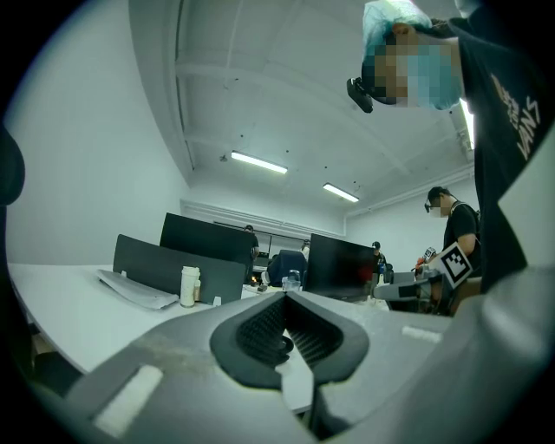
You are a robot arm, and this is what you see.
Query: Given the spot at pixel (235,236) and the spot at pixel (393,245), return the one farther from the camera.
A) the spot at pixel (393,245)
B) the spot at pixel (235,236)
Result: A)
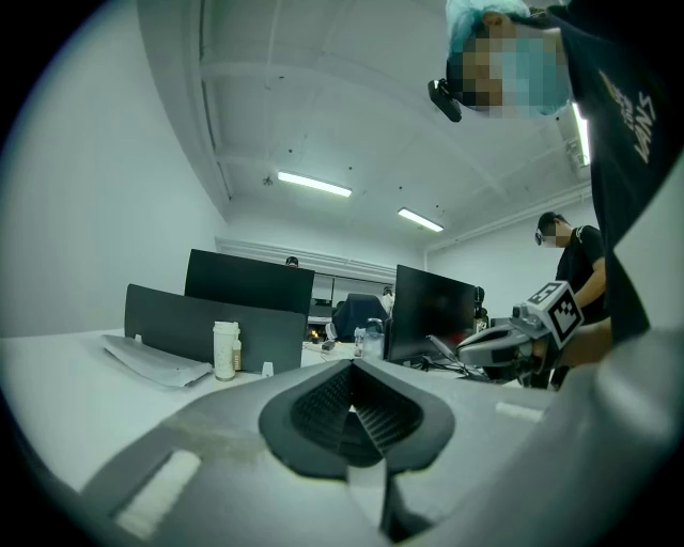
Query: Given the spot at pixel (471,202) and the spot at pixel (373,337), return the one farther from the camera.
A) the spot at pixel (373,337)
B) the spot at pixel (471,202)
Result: B)
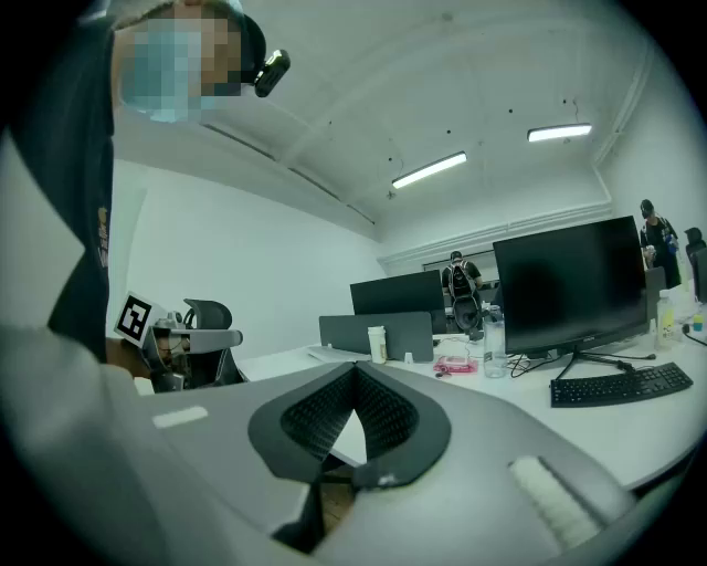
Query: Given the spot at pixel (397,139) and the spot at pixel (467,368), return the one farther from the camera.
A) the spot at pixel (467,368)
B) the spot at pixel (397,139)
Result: B)
